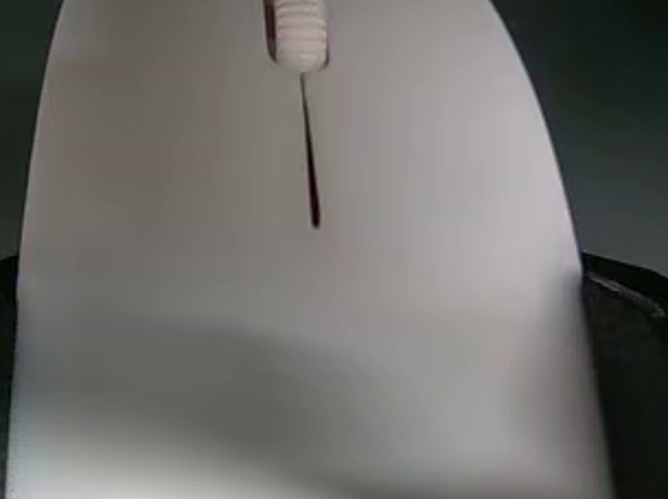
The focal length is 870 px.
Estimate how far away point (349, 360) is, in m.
0.08
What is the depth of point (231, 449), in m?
0.07
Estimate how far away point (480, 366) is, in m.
0.08
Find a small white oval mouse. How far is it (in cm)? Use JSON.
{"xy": [307, 467], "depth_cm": 7.3}
